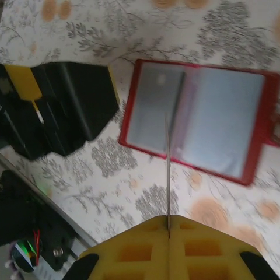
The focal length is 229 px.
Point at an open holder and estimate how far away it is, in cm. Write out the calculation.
Location: (201, 125)
Edge pixels: (189, 166), (211, 65)
Size in pixels = sqrt((211 - 189)^2 + (166 - 65)^2) = 103 px
Real size ≈ 10.3 cm
Distance from the camera = focal length * real size / size in pixels = 229 * 10.3 / 103 = 22.9 cm
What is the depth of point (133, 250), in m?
0.072
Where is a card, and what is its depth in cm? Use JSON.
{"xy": [222, 122], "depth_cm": 21.5}
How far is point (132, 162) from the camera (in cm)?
27.5
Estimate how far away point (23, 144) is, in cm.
15.3
